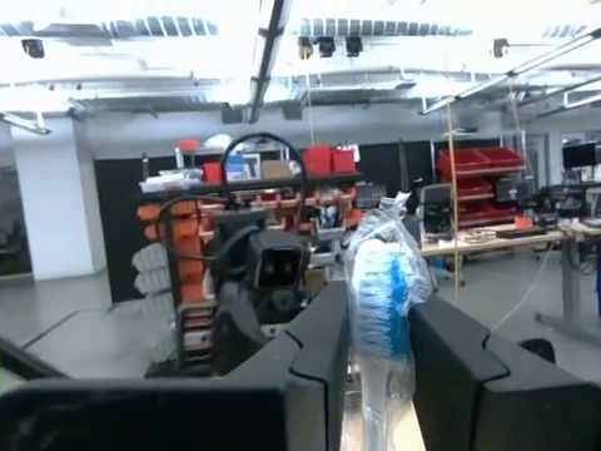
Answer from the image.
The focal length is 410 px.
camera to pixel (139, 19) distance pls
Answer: 3.6 meters
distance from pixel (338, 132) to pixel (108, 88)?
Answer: 2.7 meters
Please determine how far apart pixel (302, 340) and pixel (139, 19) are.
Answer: 4.2 meters
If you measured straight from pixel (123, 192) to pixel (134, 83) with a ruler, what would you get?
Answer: 1.2 meters
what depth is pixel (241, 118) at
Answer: 5.0 meters
